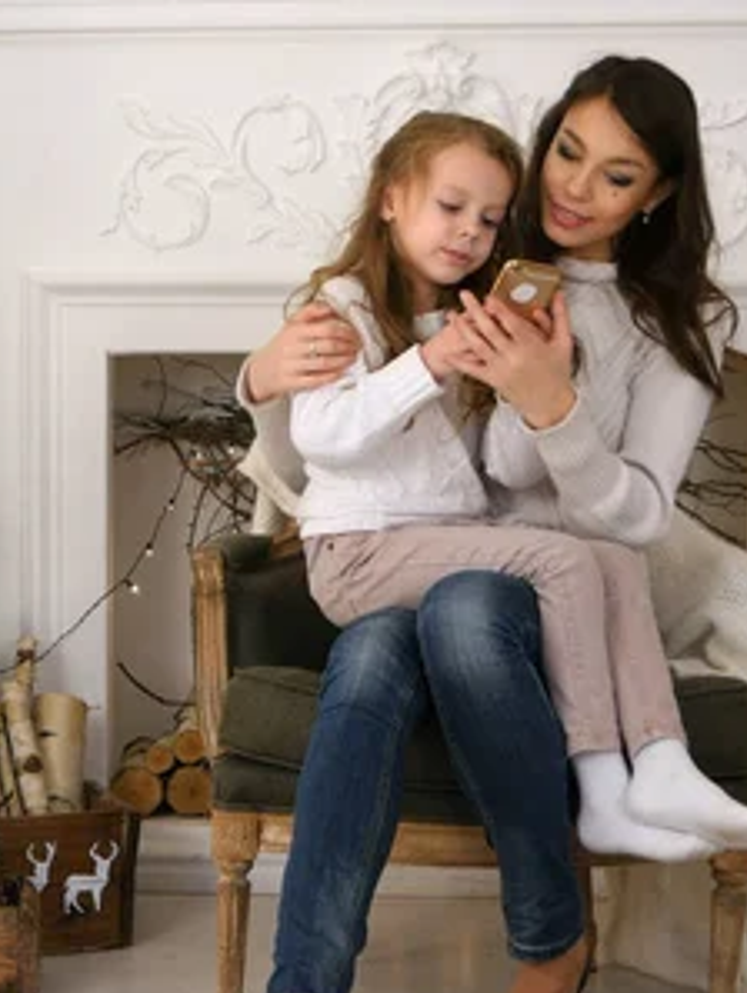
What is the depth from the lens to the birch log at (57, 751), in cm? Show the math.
Edge pixels: (60, 692), (60, 810)
Physical span across the line of sight: about 19.1 cm
Span in pixels = 810 - 692 = 118 px
Focal length: about 1980 px
Depth = focal length * physical span / span in pixels = 1980 * 19.1 / 118 = 320.5 cm
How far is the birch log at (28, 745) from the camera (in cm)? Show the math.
Edge pixels: (13, 678), (36, 814)
Physical span across the line of sight: about 21.9 cm
Span in pixels = sqrt((36 - 13)^2 + (814 - 678)^2) = 138 px
Depth = focal length * physical span / span in pixels = 1980 * 21.9 / 138 = 314.2 cm
